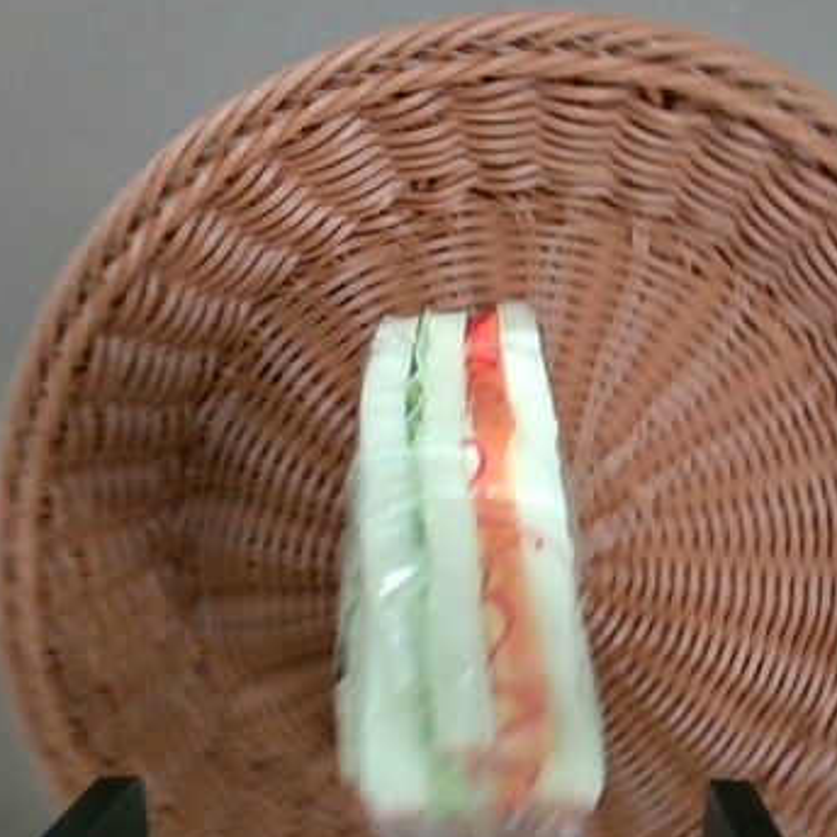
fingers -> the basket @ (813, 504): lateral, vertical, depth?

0.11 meters to the right, 0.03 meters up, 0.14 meters forward.

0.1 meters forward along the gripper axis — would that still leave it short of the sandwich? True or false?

False.

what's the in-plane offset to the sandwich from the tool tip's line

0.00 meters to the right, 0.02 meters up.

